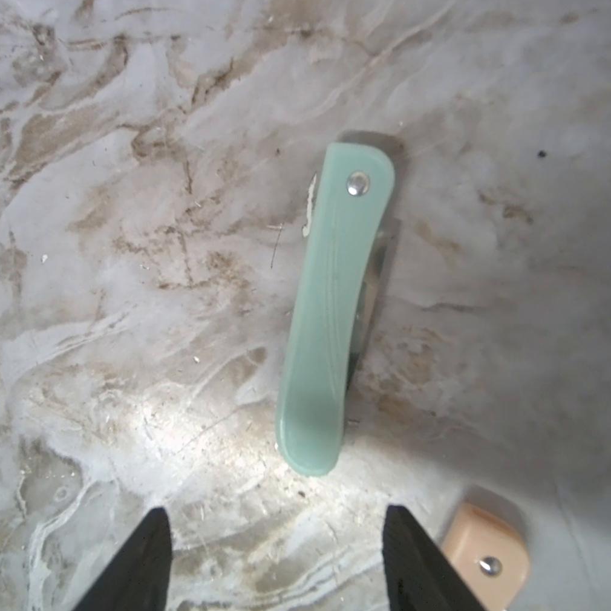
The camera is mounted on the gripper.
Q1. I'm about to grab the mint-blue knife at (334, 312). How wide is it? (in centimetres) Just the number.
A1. 2.5

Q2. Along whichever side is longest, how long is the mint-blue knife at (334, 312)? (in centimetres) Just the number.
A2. 10.2

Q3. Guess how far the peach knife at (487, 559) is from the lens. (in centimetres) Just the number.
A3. 11.8

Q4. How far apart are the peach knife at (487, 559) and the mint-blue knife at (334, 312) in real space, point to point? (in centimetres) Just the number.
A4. 8.0

